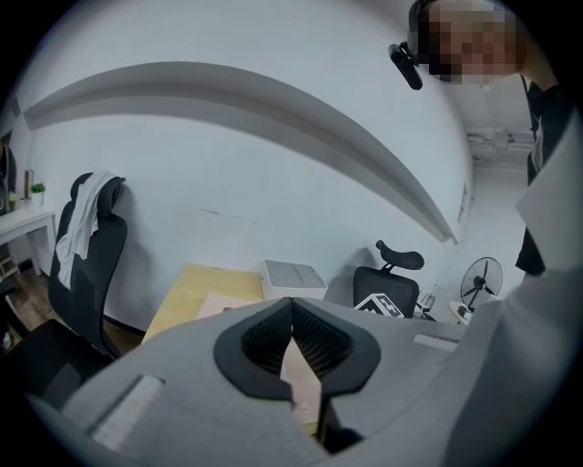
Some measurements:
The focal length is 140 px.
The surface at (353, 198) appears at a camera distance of 742 mm.
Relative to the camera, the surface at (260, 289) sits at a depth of 576 mm.
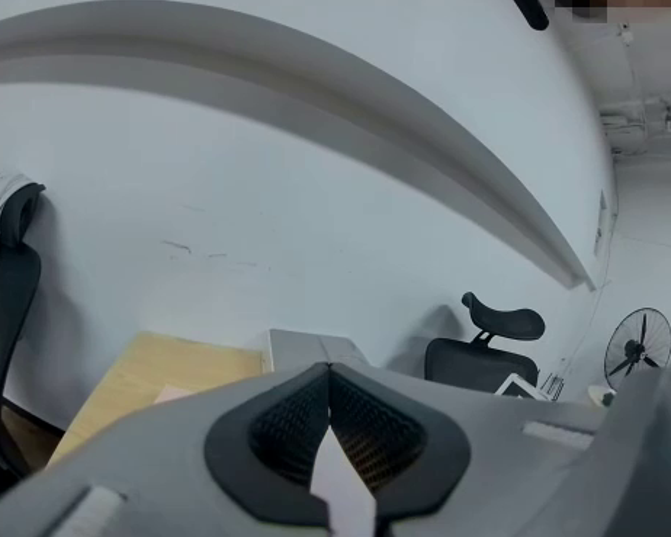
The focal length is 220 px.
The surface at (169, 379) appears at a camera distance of 396 mm.
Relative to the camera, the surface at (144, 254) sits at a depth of 456 mm.
